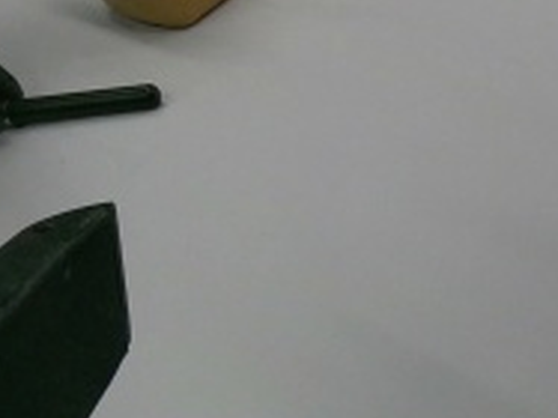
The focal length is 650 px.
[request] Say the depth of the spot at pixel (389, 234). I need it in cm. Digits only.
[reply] 24.2
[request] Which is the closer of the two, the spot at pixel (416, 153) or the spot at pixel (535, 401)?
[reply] spot at pixel (535, 401)
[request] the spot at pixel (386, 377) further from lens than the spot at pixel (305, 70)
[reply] No.
